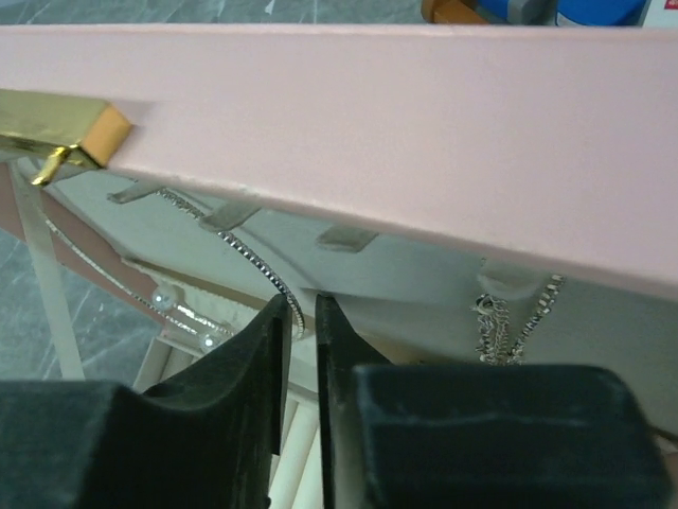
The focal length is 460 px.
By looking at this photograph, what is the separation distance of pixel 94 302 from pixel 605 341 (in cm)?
38.9

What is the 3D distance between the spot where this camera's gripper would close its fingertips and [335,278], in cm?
2.0

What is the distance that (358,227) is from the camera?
0.200ft

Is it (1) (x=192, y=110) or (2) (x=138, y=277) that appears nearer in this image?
(1) (x=192, y=110)

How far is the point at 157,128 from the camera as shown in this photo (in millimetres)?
75

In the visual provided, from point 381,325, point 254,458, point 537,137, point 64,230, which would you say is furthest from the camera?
point 64,230

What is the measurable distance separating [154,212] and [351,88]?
3.90 inches

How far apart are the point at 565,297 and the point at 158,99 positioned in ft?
0.279

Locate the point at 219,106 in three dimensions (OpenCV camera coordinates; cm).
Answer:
(-1.9, -2.4, 7.4)

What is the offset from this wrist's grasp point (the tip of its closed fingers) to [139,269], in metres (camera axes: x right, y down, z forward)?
(-0.081, -0.011, 0.059)

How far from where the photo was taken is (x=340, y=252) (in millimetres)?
118

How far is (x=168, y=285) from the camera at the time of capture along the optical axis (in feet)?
0.707

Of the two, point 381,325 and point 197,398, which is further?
point 381,325

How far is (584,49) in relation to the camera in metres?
0.058

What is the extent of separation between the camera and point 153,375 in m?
0.251

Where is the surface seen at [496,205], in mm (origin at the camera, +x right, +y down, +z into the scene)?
(18, -6, 54)

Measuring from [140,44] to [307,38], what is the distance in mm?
36

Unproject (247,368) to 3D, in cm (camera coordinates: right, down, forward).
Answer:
(-1.8, 2.2, 8.8)

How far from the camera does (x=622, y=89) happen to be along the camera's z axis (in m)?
0.055

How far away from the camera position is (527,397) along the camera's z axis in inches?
1.34

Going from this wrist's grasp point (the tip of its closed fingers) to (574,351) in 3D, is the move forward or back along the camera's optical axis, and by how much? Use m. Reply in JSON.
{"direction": "back", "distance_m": 0.038}

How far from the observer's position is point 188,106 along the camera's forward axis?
2.97 inches

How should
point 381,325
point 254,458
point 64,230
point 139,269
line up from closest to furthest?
point 254,458, point 381,325, point 64,230, point 139,269

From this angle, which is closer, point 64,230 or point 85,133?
point 85,133

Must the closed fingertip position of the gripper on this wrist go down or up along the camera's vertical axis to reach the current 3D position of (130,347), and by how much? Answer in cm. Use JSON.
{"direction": "down", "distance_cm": 5.5}

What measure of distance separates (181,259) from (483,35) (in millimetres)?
145

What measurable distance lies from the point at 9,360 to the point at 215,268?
0.351m
